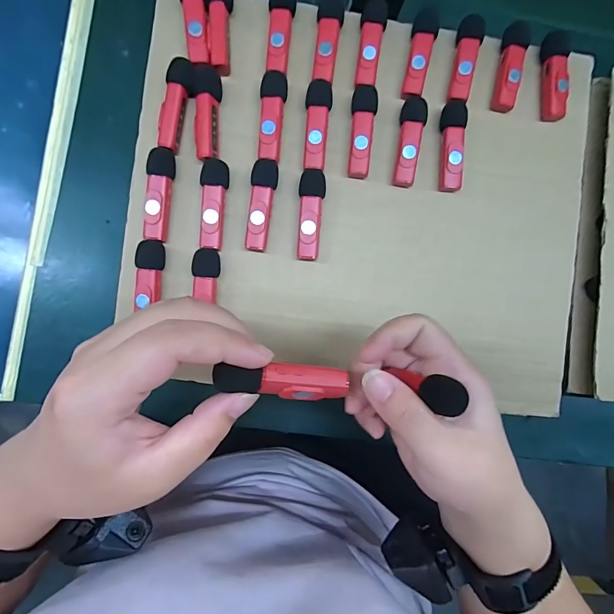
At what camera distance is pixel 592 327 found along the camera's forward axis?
13.21 inches

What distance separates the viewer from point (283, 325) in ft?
0.94

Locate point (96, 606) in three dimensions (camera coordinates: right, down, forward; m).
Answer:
(-0.111, 0.157, 0.200)

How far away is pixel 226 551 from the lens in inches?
9.74

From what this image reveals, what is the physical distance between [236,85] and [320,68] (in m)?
0.06

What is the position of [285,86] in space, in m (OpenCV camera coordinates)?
(-0.016, -0.163, 0.281)

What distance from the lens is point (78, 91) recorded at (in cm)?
32.3

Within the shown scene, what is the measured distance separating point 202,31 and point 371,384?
10.76 inches

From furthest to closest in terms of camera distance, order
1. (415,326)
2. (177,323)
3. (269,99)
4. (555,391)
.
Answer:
(555,391), (269,99), (415,326), (177,323)

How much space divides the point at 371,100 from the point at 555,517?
1.31 metres

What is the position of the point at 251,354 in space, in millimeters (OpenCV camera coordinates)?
(-24, 20, 163)

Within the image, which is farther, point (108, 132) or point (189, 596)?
point (108, 132)

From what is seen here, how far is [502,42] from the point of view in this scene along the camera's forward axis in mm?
298

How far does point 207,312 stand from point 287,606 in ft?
0.56

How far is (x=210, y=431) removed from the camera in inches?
6.51

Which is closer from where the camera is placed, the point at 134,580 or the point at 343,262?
the point at 134,580

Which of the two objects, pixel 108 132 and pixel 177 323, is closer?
pixel 177 323

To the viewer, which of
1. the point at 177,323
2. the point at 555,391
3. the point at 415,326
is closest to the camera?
the point at 177,323

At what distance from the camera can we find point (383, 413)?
0.19 meters

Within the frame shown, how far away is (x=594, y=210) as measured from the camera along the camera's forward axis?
0.34 metres

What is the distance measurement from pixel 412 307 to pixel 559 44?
238 millimetres

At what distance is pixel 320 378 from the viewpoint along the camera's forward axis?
7.24 inches

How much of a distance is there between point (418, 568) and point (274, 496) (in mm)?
149
